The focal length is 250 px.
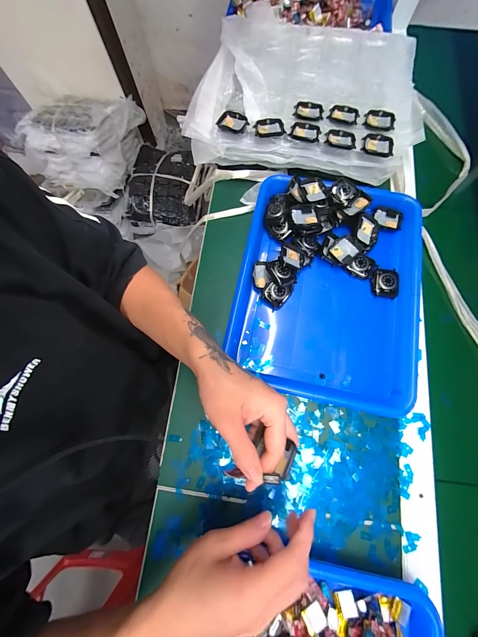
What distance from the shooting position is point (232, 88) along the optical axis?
42.4cm

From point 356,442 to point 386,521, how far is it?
8.9 centimetres

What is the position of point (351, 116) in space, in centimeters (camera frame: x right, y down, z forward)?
(17.9, -32.0, 40.1)

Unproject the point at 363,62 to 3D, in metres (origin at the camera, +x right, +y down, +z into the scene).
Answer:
(0.210, -0.432, 0.427)

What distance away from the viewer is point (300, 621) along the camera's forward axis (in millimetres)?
256

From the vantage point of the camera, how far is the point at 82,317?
0.908 feet

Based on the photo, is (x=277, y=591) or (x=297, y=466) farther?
(x=297, y=466)

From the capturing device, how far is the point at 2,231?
19.9 centimetres

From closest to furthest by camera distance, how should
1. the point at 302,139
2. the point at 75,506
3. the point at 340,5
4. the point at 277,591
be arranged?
the point at 277,591 < the point at 75,506 < the point at 302,139 < the point at 340,5

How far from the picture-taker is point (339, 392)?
33.4 centimetres

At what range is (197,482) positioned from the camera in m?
0.320

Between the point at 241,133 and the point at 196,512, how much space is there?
21.45 inches

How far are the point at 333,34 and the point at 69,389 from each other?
694mm

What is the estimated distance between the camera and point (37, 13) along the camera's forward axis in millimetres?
849

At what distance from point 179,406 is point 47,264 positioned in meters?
0.224

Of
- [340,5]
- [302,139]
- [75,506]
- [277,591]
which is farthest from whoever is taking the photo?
[340,5]

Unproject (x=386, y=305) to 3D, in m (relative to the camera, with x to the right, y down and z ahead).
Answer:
(0.215, -0.019, 0.368)

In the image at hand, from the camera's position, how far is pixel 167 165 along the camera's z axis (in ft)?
3.479

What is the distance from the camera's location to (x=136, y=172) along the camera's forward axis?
1.049 meters

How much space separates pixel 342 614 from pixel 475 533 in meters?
0.194

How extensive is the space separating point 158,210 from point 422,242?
949 millimetres

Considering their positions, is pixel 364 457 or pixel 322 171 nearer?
pixel 364 457

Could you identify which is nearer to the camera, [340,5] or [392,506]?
[392,506]
